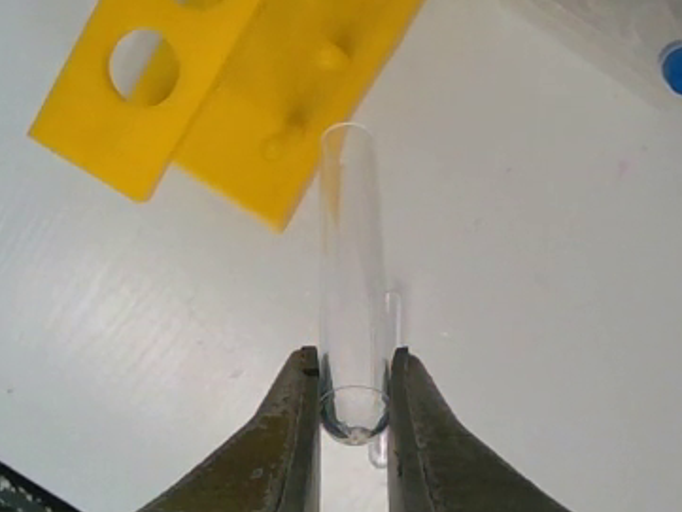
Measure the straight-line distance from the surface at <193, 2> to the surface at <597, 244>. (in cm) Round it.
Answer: My estimate is 19 centimetres.
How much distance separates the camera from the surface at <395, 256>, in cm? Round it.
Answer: Depth: 33 centimetres.
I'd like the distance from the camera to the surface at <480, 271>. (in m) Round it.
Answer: Around 0.33 metres.
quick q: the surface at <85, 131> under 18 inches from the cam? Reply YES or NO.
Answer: YES
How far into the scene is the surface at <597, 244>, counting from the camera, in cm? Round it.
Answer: I'd estimate 33 centimetres.
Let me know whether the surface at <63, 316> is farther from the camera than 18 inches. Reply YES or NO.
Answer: NO
